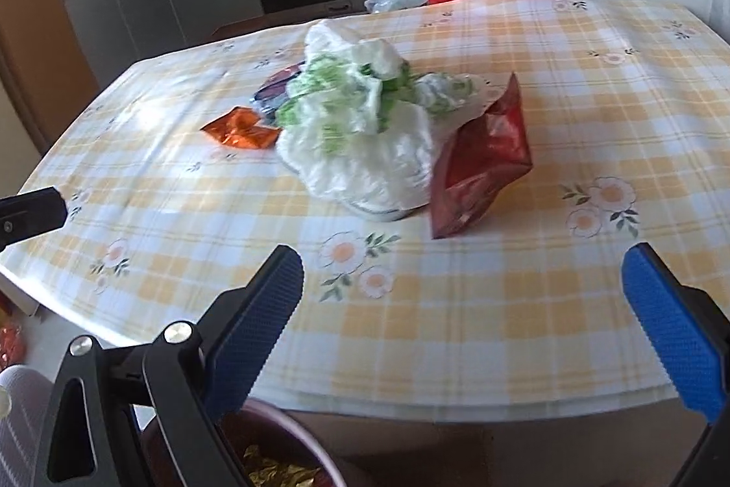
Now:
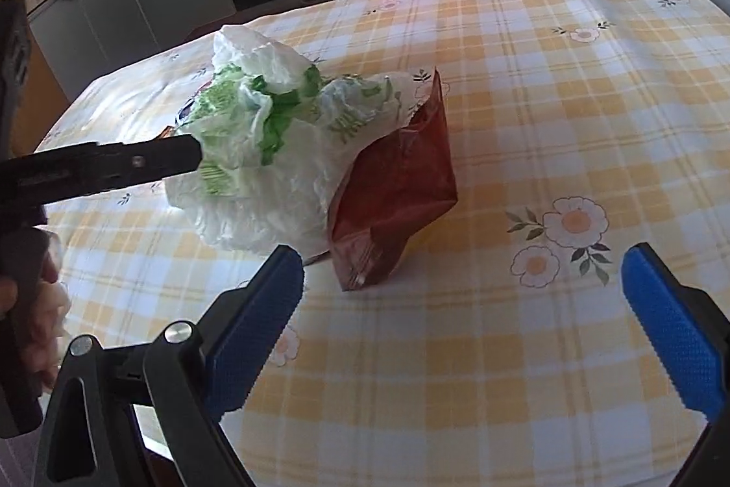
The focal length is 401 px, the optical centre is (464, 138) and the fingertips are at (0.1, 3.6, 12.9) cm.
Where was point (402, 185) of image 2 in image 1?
[490, 156]
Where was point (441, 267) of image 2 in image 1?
[513, 222]
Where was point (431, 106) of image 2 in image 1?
[508, 99]
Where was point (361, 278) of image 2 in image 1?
[464, 220]
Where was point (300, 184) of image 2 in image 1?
[406, 150]
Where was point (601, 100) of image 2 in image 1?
[628, 109]
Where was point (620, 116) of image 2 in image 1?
[643, 122]
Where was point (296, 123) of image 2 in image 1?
[400, 103]
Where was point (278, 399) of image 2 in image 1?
[375, 325]
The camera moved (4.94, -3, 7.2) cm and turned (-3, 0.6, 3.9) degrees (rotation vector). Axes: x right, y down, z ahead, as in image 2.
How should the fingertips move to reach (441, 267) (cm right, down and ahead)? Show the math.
Same point in image 1: (513, 222)
Lens distortion: small
Corrected for the turn = (513, 222) rotated by (3, -0.6, -3.9) degrees = (513, 197)
Shift in x = 513 − 441 = 72 px
Pixels from centre = 513 − 464 = 49 px
Depth = (focal length × move right − pixels from centre × move ahead) / shift = (401 × 4.94 − 49 × 7.2) / 72 = (1980.94 − 352.8) / 72 = 1628.14 / 72 = 22.6 cm
Right of the camera ≈ -1.3 cm
Down from the camera ≈ 7.6 cm
From the fingertips = (right, down, depth) − fingertips = (-1.3, 7.6, 22.6) − (0.1, 3.6, 12.9) = (-1.4, 4.0, 9.7) cm
Would the fingertips close on that exact spot? no
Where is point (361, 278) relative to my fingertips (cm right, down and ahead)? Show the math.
Same point in image 1: (464, 220)
Lens distortion: too large to triangulate
Estimated depth ≈ 17.6 cm
Right of the camera ≈ -4.8 cm
Down from the camera ≈ 6.6 cm
From the fingertips = (right, down, depth) − fingertips = (-4.8, 6.6, 17.6) − (0.1, 3.6, 12.9) = (-4.9, 3.0, 4.7) cm
Would the fingertips close on that exact spot? no
